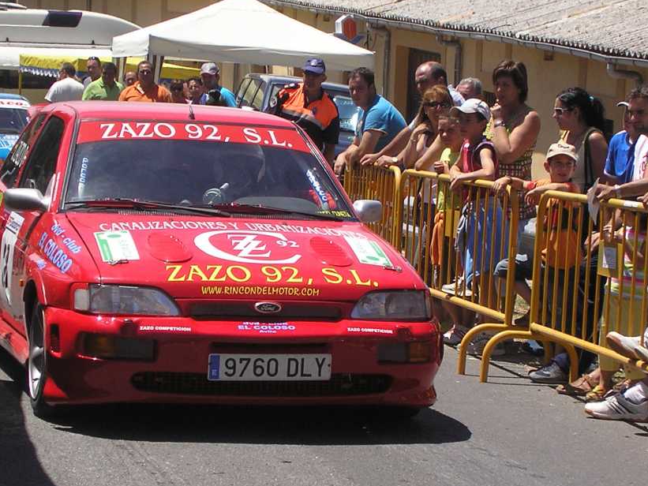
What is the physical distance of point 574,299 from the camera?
27.0ft

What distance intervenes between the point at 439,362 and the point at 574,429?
93 cm

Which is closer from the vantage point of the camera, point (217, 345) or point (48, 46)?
point (217, 345)

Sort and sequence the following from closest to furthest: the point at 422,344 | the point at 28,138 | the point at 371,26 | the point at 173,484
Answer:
the point at 173,484
the point at 422,344
the point at 28,138
the point at 371,26

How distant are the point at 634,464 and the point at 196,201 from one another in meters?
2.68

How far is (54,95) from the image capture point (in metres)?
22.4

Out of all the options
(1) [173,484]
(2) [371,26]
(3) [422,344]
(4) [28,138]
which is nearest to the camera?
(1) [173,484]

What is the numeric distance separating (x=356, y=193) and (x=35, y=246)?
15.4ft

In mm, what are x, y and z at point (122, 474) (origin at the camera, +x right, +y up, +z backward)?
(-869, -1000, -5868)

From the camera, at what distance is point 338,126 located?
13229mm

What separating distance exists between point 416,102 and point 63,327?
761 inches

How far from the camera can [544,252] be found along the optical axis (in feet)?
28.1

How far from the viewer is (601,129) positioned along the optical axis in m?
9.20

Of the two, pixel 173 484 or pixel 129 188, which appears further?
pixel 129 188

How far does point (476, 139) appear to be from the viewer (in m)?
9.59

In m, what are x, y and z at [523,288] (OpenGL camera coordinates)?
(1.32, -0.30, -8.99)

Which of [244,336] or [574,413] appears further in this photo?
[574,413]

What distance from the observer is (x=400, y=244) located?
412 inches

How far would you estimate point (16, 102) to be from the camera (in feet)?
65.5

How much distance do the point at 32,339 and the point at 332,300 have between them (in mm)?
1578

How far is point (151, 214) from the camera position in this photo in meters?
7.20

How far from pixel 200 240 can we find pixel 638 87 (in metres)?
3.95

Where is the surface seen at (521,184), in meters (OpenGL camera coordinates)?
(1.28, 0.38, -8.82)
